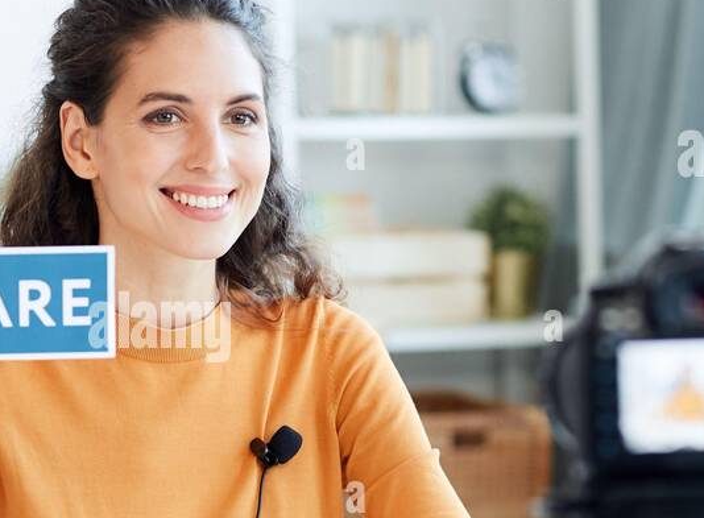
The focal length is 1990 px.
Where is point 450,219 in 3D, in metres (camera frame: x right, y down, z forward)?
(0.23, -0.09, 4.70)

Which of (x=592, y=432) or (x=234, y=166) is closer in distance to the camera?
(x=592, y=432)

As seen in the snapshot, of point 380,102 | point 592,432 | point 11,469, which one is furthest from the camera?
point 380,102

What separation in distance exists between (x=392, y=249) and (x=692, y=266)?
3164 mm

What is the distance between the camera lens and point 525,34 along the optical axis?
4701 millimetres

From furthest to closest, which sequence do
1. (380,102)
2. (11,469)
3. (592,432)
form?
(380,102) > (11,469) > (592,432)

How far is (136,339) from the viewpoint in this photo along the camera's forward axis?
2.16m

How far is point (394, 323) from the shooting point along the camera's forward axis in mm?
4184

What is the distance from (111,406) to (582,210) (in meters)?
2.43

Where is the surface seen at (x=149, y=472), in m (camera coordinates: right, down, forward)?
(-0.21, 0.22, 2.08)

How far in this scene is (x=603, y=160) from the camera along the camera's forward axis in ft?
15.3

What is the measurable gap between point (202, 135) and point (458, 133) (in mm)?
2199

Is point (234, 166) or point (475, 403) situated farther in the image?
point (475, 403)

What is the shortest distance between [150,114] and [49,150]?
0.20 metres

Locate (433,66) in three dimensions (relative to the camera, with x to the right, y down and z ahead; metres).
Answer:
(0.17, -0.41, 4.36)

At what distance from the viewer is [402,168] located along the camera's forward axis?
464 cm

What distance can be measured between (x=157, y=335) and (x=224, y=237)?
14cm

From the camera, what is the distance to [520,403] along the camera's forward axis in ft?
15.4

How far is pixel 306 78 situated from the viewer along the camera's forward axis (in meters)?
4.25

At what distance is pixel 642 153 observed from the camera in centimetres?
452

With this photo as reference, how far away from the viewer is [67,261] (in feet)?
5.54

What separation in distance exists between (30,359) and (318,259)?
516mm

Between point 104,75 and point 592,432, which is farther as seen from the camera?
point 104,75
